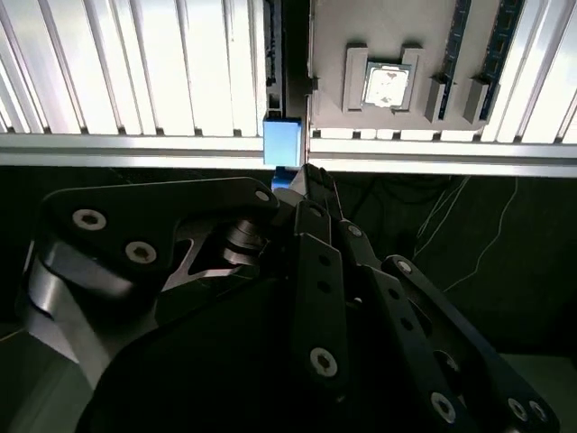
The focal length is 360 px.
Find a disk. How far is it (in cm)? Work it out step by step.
Position in the image: (281, 143)
Edge pixels: (282, 119), (282, 166)
Size in the image = 166 - 119 = 47 px
Real size ≈ 2.6 cm
Depth = focal length * real size / size in the image = 360 * 2.6 / 47 = 19.9 cm
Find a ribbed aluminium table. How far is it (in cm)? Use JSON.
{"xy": [134, 72], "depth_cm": 32.9}
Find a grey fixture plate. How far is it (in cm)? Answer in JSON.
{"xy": [333, 37], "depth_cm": 30.0}
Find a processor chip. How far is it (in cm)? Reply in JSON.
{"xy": [387, 87], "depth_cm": 30.9}
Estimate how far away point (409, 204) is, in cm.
135.6
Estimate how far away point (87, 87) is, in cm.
33.8
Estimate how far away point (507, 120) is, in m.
0.339
